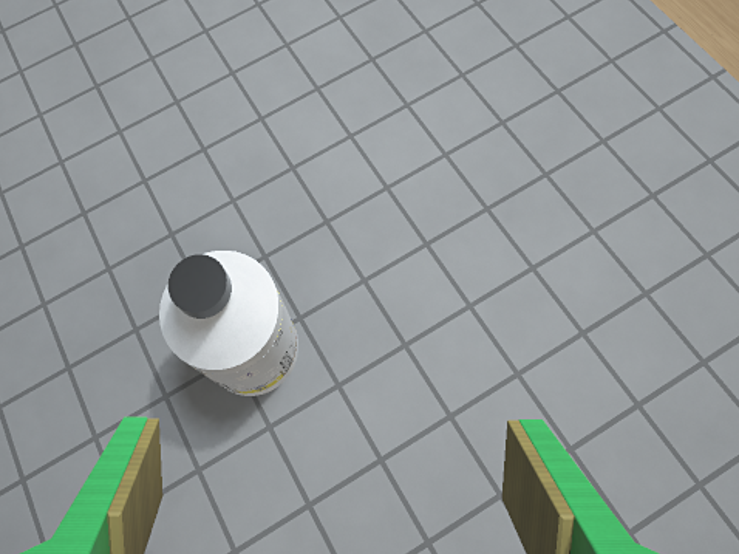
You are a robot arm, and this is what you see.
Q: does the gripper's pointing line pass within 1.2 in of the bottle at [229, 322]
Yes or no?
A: No
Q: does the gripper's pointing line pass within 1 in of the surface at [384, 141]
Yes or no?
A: No
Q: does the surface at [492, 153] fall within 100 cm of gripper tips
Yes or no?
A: Yes
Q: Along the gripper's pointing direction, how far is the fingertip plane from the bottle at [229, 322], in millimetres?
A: 195 mm
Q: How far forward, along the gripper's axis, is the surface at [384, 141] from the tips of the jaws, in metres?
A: 0.408 m
